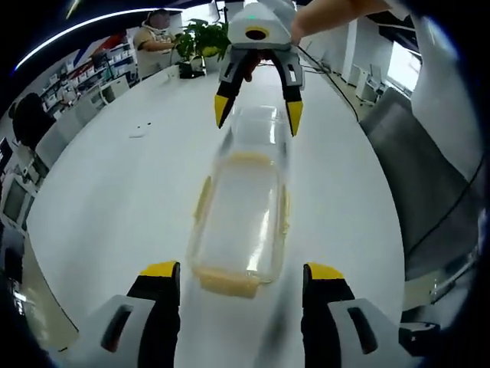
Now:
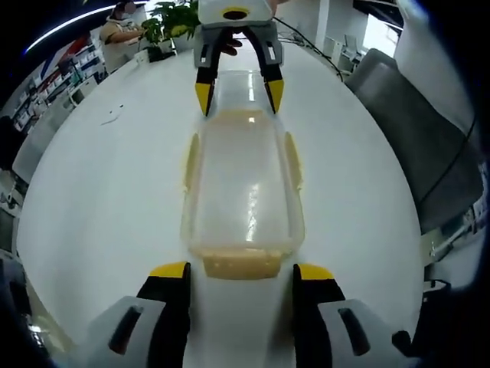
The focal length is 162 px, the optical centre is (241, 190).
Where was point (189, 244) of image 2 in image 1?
[192, 263]
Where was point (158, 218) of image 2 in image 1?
[171, 236]
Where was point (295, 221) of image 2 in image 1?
[277, 259]
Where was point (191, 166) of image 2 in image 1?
[203, 199]
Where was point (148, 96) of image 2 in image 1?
[174, 119]
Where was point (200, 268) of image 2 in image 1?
[197, 281]
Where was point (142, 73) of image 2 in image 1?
[171, 89]
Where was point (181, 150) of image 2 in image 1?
[197, 183]
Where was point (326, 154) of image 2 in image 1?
[320, 203]
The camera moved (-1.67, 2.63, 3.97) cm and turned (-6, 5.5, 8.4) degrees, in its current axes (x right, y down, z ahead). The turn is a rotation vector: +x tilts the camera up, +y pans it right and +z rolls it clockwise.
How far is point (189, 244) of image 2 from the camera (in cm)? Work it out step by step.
Same point in image 1: (192, 263)
Lens distortion: too large to triangulate
Depth ≈ 13.8 cm
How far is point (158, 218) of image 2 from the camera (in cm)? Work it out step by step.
Same point in image 1: (171, 236)
Lens distortion: too large to triangulate
Depth ≈ 15.1 cm
